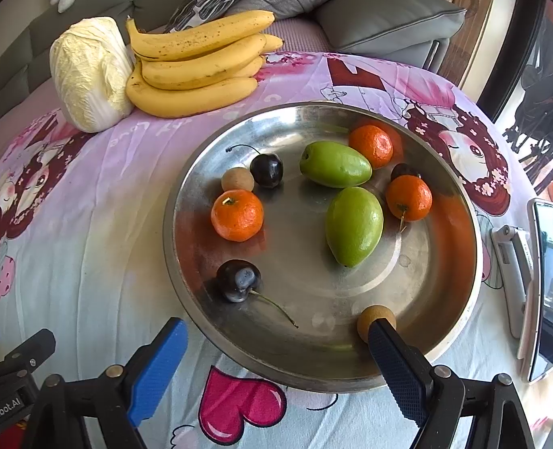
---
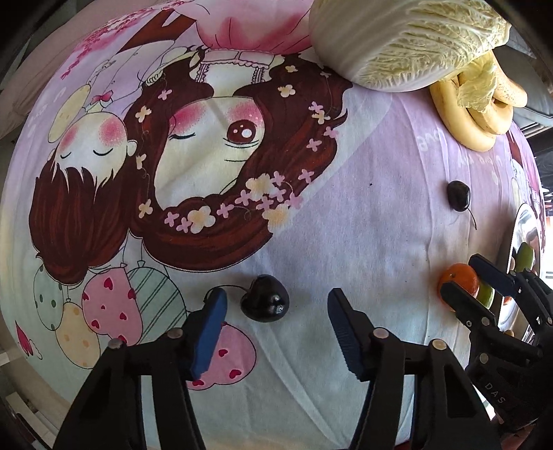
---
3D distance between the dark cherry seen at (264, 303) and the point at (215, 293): 27 mm.
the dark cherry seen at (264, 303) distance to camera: 110 mm.
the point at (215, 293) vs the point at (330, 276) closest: The point at (215, 293).
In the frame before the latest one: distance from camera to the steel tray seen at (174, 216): 155 mm.
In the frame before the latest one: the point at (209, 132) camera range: 239 mm.
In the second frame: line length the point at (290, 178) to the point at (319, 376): 138 mm.
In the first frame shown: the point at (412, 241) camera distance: 176 mm.
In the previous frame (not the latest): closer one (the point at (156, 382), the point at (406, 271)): The point at (156, 382).
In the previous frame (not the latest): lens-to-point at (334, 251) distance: 158 mm.
